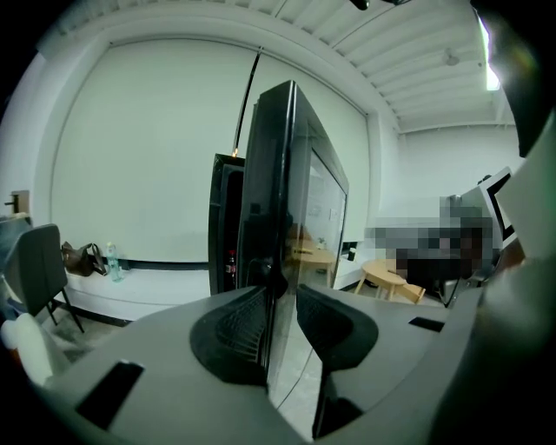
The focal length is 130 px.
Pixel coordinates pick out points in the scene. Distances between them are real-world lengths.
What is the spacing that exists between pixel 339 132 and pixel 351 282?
1723 mm

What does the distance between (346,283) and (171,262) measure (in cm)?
164.4

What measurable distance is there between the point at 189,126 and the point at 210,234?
920 mm

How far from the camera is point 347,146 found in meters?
1.304

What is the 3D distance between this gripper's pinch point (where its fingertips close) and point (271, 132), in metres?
0.127

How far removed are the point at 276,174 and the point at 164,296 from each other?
0.998 m

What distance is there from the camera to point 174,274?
790mm

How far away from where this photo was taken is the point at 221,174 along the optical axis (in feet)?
0.821

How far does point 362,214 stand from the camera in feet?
5.041

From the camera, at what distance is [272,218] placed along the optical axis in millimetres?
95

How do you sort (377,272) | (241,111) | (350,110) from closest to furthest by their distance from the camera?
(241,111)
(377,272)
(350,110)

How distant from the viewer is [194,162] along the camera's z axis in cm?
74.0

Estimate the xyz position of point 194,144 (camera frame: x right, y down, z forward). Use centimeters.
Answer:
(-56.8, -52.1, 71.6)

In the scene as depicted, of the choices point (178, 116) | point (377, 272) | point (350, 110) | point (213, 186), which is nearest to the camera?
point (213, 186)

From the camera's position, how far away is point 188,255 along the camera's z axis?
802 mm

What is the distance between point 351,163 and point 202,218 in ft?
5.286

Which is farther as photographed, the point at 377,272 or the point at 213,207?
the point at 377,272

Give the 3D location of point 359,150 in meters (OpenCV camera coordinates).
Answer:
(1.024, -0.911, 1.398)

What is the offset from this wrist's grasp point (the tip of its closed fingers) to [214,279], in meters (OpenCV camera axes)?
(-0.158, 0.080, 0.163)

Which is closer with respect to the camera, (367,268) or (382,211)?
(367,268)

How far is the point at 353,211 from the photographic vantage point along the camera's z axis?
4.736ft

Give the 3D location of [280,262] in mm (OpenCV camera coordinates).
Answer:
(1, 30, 96)

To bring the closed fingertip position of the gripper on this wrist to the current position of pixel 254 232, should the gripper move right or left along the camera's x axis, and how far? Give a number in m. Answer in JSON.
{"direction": "left", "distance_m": 0.027}

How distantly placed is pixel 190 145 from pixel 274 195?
981mm

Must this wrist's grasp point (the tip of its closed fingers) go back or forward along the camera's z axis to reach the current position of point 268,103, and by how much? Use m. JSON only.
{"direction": "back", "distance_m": 0.018}

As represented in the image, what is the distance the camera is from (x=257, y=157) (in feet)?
0.321
